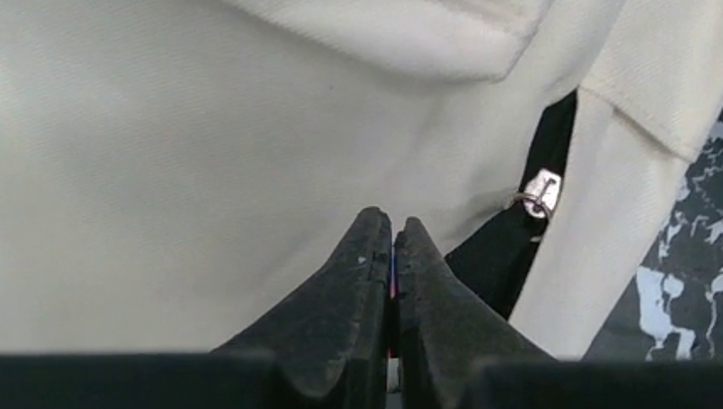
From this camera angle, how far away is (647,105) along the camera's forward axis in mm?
191

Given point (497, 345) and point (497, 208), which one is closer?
point (497, 345)

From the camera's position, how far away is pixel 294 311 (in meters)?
0.095

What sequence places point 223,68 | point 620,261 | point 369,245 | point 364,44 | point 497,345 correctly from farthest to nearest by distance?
point 620,261 > point 223,68 > point 364,44 > point 369,245 > point 497,345

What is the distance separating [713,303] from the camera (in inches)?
10.28

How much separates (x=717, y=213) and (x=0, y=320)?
229 millimetres

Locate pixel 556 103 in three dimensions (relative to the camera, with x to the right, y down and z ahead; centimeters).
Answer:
(5.1, -2.6, 18.8)

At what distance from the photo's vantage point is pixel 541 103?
0.185 metres

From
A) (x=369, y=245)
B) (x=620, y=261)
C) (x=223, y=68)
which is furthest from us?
(x=620, y=261)

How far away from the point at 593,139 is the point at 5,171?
0.150m

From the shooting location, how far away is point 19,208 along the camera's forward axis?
0.607 ft

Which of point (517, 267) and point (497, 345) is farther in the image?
point (517, 267)

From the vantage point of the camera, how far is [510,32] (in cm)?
15.3

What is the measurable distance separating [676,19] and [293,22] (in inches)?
4.24

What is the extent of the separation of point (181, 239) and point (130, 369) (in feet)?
0.528

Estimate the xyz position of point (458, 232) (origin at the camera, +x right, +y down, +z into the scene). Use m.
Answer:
(0.026, 0.007, 0.195)

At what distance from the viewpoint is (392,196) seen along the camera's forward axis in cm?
18.9

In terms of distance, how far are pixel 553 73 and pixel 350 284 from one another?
102 millimetres

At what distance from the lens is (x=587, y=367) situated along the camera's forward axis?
0.112 feet

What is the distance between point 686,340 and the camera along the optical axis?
263 millimetres

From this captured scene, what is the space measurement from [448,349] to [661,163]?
5.45 inches

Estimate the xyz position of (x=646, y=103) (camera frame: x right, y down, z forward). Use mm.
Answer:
(77, -27, 191)

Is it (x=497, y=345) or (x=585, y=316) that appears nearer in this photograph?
(x=497, y=345)
